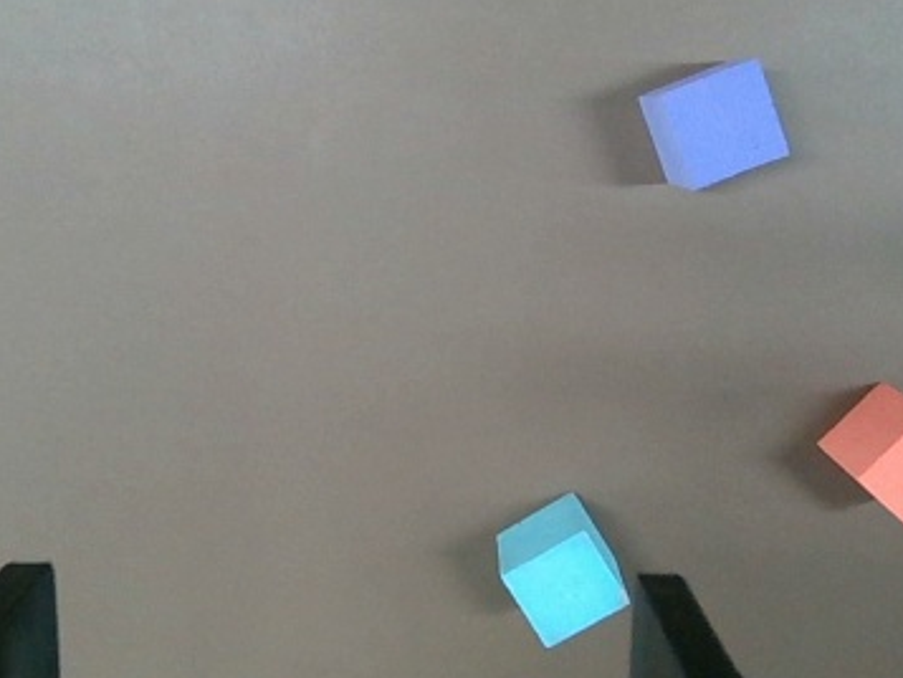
Does the purple block at 712,120 span less than 0.05 metres in width?
A: Yes
B: No
B
Centring the purple block at 712,120 horizontally in the frame: does it need to travel right or left?
A: right
B: left
B
Which way across the photo must the purple block at 712,120 be dragged so that it reaches the orange block at 891,443? Pick right or left.
A: right
B: left
A
The purple block at 712,120 stays where it is. Does the orange block at 891,443 need to move up or down in the image to get there?
A: up
B: down
A
